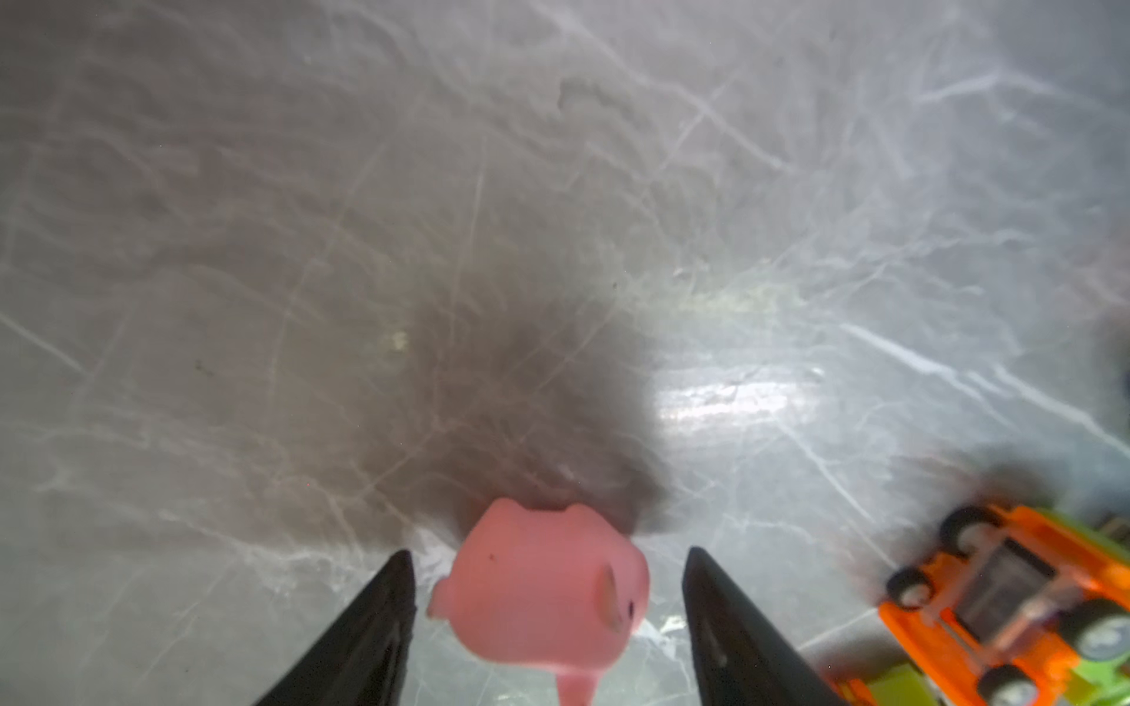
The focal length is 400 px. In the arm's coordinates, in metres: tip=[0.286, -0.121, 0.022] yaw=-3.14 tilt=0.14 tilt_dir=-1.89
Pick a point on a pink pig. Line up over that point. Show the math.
Pink pig: at (543, 592)
Where the gripper would land: (553, 570)
Gap right in the image ≈ -0.003 m
Gap up in the image ≈ 0.009 m (as if seen from straight overhead; perspective puts the point's pixel below the landing spot)
Image right, in the arm's axes = (cos(yaw), sin(yaw)) = (cos(-3.14), sin(-3.14)) = (-1.000, -0.002)
Image up, in the arm's axes = (-sin(yaw), cos(yaw)) = (0.002, -1.000)
Move = gap right * image right + gap up * image up = -0.003 * (-1.000, -0.002) + 0.009 * (0.002, -1.000) = (0.003, -0.009) m
New position = tip + move = (0.286, -0.121) + (0.003, -0.009) = (0.289, -0.130) m
Distance to move = sqrt(0.003^2 + (-0.009)^2) = 0.009 m
Already lined up (within 0.02 m)? 0.009 < 0.02, so yes
